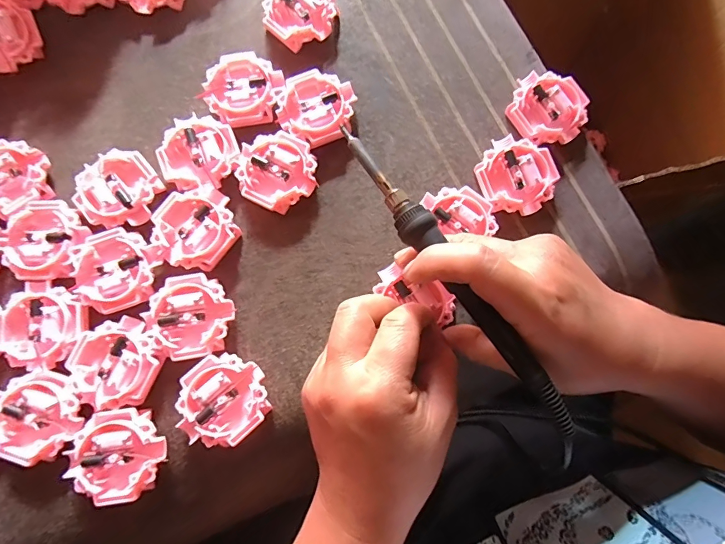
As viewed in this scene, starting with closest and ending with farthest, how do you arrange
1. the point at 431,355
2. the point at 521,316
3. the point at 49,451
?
the point at 521,316
the point at 431,355
the point at 49,451

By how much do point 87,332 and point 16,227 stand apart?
8.9 centimetres

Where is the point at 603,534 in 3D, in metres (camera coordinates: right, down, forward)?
(0.148, 0.161, 0.242)

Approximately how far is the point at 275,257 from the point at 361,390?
127 millimetres

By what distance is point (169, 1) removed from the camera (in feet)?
1.063

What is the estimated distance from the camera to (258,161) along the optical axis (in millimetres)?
288

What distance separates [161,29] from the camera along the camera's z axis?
1.078 ft

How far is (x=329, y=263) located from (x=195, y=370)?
0.350ft

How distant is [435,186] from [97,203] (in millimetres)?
228

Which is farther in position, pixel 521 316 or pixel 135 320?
pixel 135 320

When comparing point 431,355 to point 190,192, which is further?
point 190,192

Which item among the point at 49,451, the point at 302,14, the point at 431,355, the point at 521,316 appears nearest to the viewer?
the point at 521,316

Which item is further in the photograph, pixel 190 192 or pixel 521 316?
pixel 190 192

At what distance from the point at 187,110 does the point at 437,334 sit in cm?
24.3

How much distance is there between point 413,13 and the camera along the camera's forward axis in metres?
0.318

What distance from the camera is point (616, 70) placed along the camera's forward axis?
72.1 centimetres

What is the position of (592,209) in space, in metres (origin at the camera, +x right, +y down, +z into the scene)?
(0.162, -0.043, 0.277)

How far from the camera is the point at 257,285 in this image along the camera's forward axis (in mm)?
286

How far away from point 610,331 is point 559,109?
16.2cm

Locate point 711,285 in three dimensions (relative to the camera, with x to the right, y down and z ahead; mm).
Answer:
(872, 33, 963)

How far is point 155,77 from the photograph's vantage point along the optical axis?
0.323 m

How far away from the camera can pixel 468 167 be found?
28.9 centimetres

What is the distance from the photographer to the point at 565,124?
278mm
